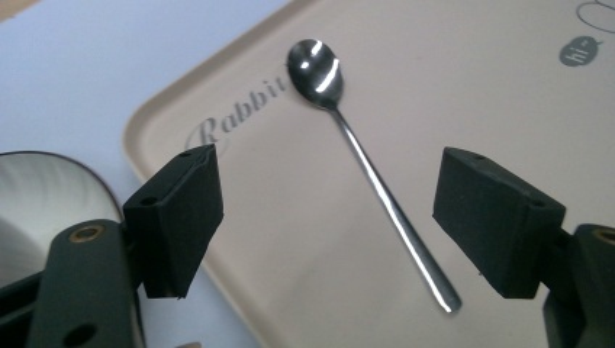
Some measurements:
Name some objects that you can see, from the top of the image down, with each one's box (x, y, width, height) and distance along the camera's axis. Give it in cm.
1. beige tray: [125, 0, 490, 348], 16.8 cm
2. metal spoon: [287, 39, 174, 274], 21.0 cm

